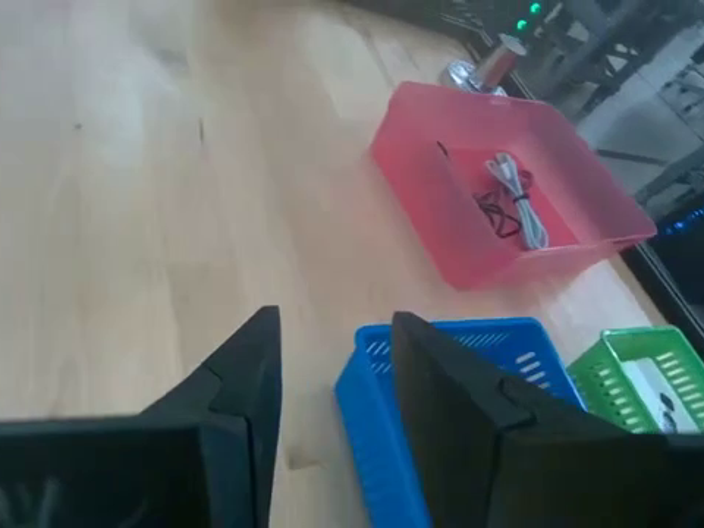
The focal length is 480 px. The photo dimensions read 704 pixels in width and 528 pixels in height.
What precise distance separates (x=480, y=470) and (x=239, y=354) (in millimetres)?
40

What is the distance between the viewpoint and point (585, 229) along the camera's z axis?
0.550 m

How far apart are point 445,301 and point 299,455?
0.598ft

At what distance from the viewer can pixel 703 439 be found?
4.3 cm

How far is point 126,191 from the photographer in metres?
0.298

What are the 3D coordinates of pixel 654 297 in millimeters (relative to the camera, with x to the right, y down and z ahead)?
(335, 37, 562)

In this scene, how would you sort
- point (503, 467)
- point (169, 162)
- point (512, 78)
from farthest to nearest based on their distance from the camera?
point (512, 78), point (169, 162), point (503, 467)

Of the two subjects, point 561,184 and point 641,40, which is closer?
point 561,184

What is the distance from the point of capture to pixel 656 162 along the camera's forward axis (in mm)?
3443

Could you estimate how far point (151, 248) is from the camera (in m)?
0.284

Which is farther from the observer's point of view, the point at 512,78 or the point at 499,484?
the point at 512,78

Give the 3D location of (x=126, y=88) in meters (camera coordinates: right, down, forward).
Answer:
(-0.174, -0.135, 0.350)

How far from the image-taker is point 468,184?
0.510m

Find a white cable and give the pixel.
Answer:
(517,191)

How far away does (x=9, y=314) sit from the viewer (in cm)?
22.3

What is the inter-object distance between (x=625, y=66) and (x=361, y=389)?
165.51 inches

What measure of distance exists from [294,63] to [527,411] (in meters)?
0.480

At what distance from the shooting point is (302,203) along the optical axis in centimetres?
37.4
